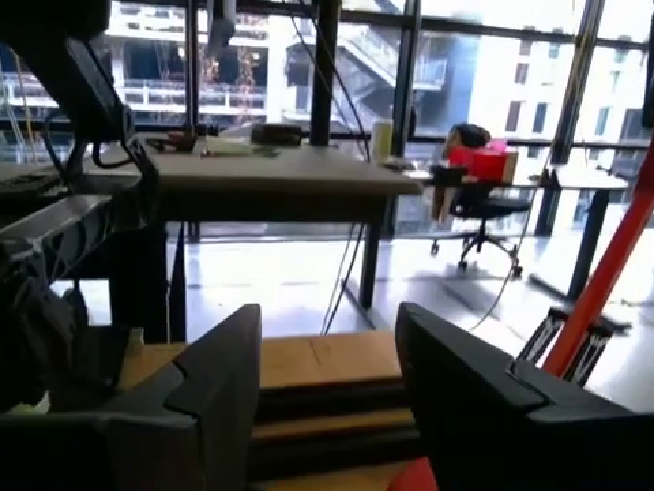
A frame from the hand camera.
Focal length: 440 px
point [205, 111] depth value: 10.3 ft
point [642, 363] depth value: 7.2 ft
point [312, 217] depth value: 1.9 ft
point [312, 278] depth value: 9.4 ft
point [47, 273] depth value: 0.8 ft
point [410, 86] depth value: 10.8 ft
